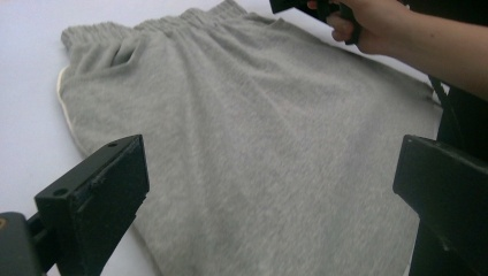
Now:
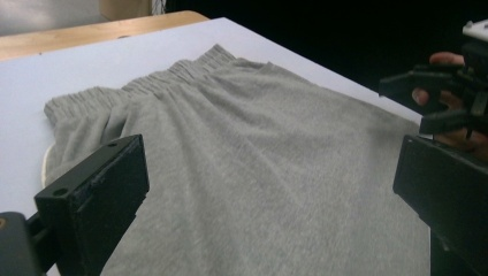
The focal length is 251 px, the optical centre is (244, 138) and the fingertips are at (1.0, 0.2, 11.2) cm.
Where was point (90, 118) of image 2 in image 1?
[102, 45]
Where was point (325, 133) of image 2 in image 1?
[330, 83]
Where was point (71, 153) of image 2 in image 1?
[84, 69]
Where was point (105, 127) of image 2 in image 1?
[115, 53]
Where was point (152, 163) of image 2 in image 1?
[157, 85]
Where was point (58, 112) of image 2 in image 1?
[73, 38]
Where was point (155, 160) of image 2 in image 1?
[160, 82]
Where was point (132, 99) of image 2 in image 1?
[143, 35]
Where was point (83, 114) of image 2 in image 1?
[96, 41]
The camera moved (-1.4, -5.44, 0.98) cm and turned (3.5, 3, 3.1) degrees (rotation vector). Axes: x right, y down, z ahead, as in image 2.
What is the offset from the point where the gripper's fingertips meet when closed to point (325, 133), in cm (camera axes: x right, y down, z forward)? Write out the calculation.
In image 1: (330, 83)
Lens distortion: small
With the camera's turn undone = (330, 83) rotated by (-3.5, -3, -3.1) degrees = (312, 96)
Parallax in y = 96 - 133 = -37 px
Pixels from centre = 96 - 138 = -42 px
Depth = (focal length × move down - pixels from centre × move ahead) / parallax = (251 × (-5.44) - (-42) × 0.98) / (-37) = (-1365.44 - (-41.16)) / (-37) = -1324.28 / (-37) = 35.8 cm
Right of the camera = (x - centre x) × depth / focal length = (325 - 244) × 35.8 / 251 = 11.6 cm
Down from the camera = (y - centre y) × depth / focal length = (133 - 138) × 35.8 / 251 = -0.7 cm
Offset = (right, down, depth) - fingertips = (11.6, -0.7, 35.8) - (1.0, 0.2, 11.2) = (10.6, -0.9, 24.6) cm
Between the fingers? no
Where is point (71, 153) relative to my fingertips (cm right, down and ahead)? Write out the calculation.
In image 1: (84, 69)
Lens distortion: small
With the camera's turn undone = (84, 69) rotated by (-3.5, -3, -3.1) degrees = (64, 92)
Parallax in y = 92 - 153 = -61 px
Pixels from centre = 92 - 138 = -46 px
Depth = (focal length × move down - pixels from centre × move ahead) / parallax = (251 × (-5.44) - (-46) × 0.98) / (-61) = (-1365.44 - (-45.08)) / (-61) = -1320.36 / (-61) = 21.6 cm
Right of the camera = (x - centre x) × depth / focal length = (71 - 244) × 21.6 / 251 = -14.9 cm
Down from the camera = (y - centre y) × depth / focal length = (153 - 138) × 21.6 / 251 = 1.3 cm
Offset = (right, down, depth) - fingertips = (-14.9, 1.3, 21.6) - (1.0, 0.2, 11.2) = (-15.9, 1.1, 10.4) cm
Between the fingers? no
